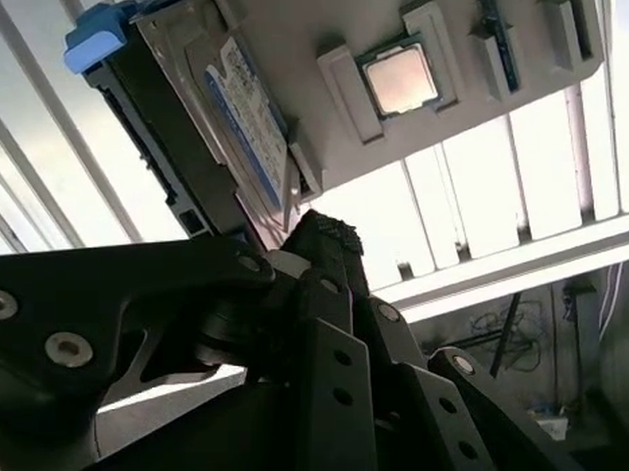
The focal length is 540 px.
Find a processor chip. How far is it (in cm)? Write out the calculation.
Pixel: (398, 77)
Edge pixels: (388, 50), (413, 109)
Apparent span = √((413 − 388)² + (109 − 50)²) = 64 px
Real span ≈ 3.4 cm
Depth = focal length × real span / apparent span = 540 × 3.4 / 64 = 28.7 cm
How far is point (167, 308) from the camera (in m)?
0.097
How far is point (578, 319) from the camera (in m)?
1.332
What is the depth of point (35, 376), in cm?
6.7
